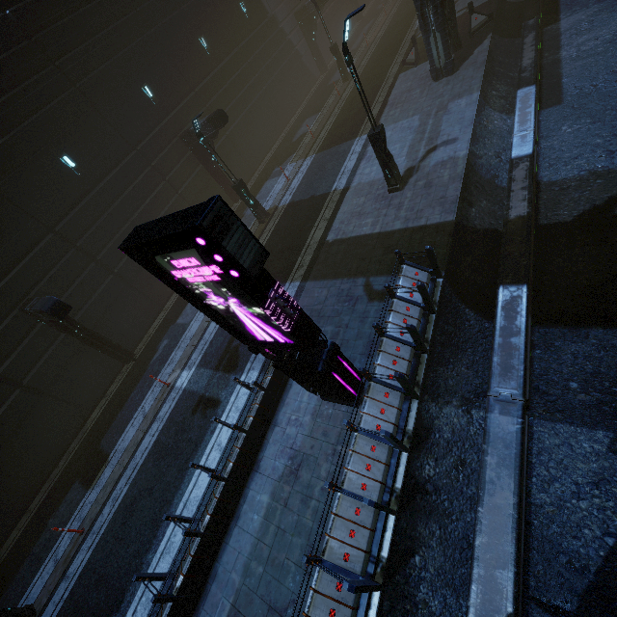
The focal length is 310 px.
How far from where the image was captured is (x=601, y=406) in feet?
20.8

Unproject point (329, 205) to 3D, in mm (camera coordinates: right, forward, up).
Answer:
(969, 14430, 4802)

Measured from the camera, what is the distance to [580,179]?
962cm

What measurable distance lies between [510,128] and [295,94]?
20.0m

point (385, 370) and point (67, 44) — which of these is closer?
point (385, 370)

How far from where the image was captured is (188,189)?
1839 cm

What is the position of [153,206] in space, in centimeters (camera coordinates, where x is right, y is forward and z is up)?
(-841, 1677, 553)

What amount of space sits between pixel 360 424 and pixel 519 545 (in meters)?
3.27

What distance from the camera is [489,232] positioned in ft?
32.8

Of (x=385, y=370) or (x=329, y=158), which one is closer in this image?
(x=385, y=370)

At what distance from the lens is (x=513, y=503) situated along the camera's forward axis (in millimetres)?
5621

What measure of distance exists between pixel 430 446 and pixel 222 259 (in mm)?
6143

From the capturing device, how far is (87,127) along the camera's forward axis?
572 inches

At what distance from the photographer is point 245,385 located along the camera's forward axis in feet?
30.5

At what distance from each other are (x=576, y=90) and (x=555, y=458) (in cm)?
1401

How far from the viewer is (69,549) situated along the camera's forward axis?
1020 cm

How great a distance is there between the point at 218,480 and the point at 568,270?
10571mm

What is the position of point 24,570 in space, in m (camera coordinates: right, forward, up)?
(-9.90, 10.76, -9.13)

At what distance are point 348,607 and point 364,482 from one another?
1959 millimetres

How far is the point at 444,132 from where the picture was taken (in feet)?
42.7

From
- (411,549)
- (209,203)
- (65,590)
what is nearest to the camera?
(209,203)

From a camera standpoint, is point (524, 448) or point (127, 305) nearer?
point (524, 448)

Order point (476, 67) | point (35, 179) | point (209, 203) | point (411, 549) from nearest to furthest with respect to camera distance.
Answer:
point (209, 203)
point (411, 549)
point (35, 179)
point (476, 67)
